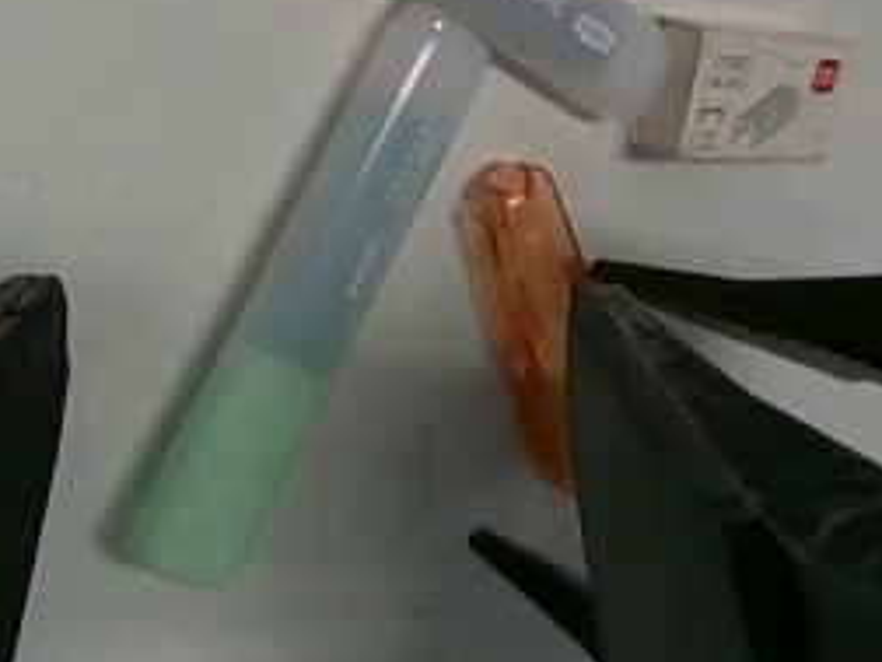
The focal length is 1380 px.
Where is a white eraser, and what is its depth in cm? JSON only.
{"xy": [747, 92], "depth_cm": 31.3}
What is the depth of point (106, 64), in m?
0.238
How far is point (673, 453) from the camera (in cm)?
9.5
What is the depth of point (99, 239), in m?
0.245
